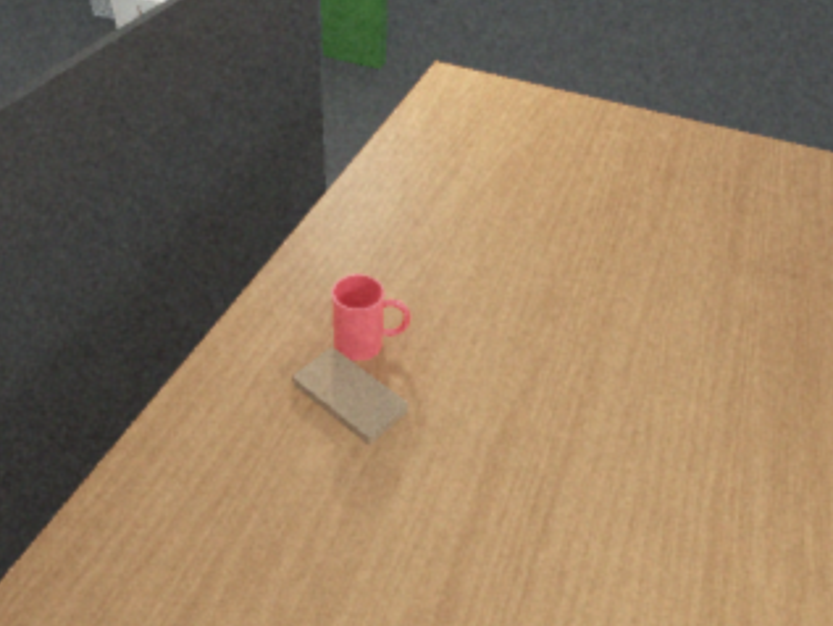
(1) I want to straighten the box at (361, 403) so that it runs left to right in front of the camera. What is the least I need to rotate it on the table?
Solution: 40°.
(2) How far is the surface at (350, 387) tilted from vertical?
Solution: 90°.
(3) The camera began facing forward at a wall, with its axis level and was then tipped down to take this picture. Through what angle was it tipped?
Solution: 46°.
